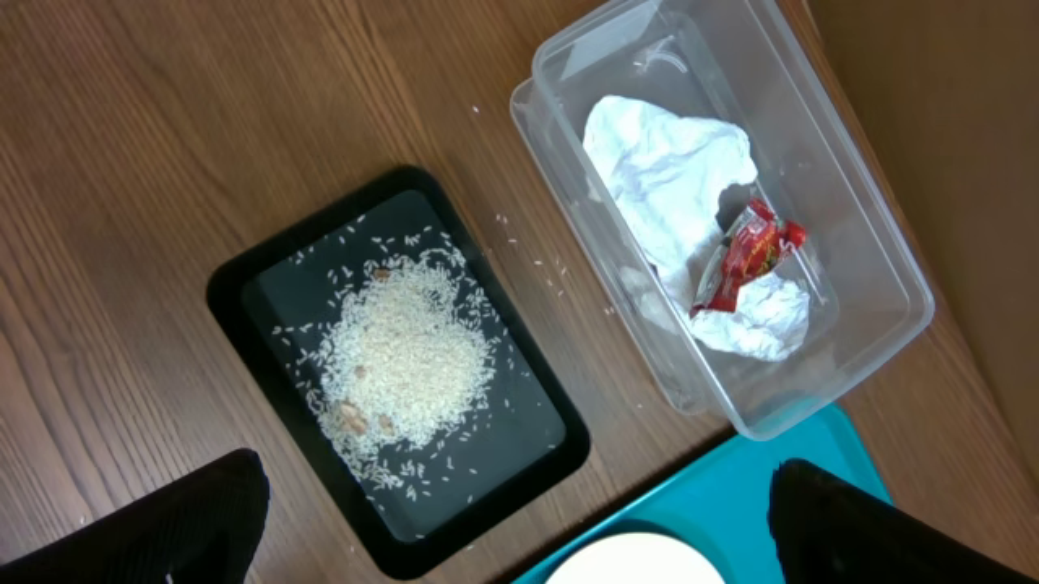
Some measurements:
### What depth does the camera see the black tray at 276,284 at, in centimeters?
41.0

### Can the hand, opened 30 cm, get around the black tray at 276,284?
yes

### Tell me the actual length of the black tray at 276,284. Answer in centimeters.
28.7

